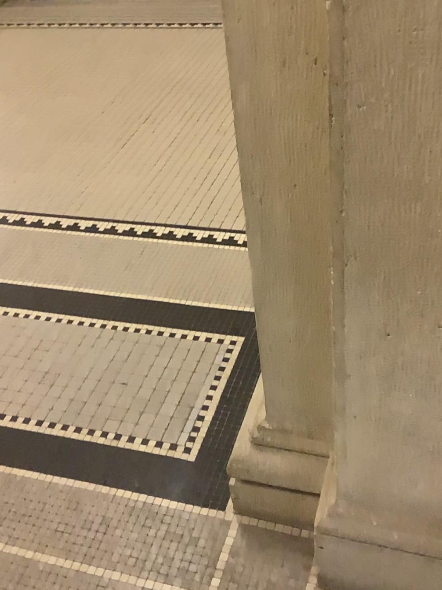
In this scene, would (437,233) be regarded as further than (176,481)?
No

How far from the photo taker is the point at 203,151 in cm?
312

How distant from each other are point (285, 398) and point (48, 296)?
1.23 meters

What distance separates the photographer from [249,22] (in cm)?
99

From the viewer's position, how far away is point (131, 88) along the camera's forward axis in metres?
3.80

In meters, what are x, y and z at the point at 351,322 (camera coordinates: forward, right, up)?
(1.06, 0.20, -0.04)

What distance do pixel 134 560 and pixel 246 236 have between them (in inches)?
32.2

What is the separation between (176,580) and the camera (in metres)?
1.55

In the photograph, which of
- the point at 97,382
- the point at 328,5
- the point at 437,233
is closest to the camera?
the point at 328,5

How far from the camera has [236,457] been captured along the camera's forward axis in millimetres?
1557

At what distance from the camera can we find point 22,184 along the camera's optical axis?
3.08m

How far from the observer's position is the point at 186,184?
290cm

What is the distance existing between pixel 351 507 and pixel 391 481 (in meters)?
0.12

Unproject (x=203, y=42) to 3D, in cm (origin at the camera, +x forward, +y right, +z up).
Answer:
(428, -11, 155)

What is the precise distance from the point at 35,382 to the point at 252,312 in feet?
3.01

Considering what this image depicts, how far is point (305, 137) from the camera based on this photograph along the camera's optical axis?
1097mm

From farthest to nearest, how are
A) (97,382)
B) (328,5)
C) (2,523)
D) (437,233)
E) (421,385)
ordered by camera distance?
(97,382), (2,523), (421,385), (437,233), (328,5)

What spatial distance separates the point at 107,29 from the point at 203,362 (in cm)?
340

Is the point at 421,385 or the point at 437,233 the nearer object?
the point at 437,233

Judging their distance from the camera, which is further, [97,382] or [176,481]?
[97,382]

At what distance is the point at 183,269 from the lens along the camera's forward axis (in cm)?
244

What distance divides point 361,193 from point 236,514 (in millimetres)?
976

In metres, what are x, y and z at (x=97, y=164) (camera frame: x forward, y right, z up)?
(3.14, -0.55, 0.59)
